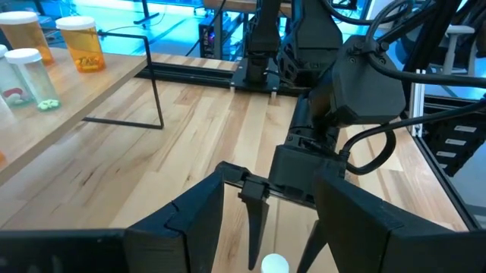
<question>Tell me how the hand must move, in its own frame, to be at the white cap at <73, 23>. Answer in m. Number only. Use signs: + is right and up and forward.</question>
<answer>(-0.237, 0.089, 0.254)</answer>
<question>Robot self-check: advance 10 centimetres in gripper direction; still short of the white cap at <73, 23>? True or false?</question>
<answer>true</answer>
